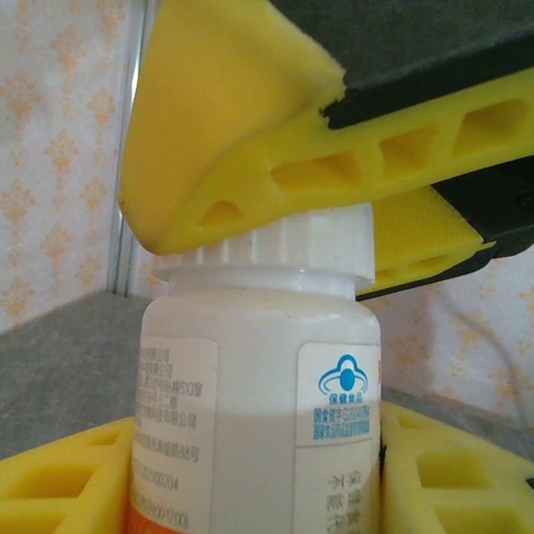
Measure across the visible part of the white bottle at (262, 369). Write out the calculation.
Real size ≈ 4.1 cm
Edges: (139, 369), (378, 369)
Size in the image = 378 − 139 = 239 px
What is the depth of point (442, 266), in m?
0.104
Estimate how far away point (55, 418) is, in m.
0.420
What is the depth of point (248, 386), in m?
0.064
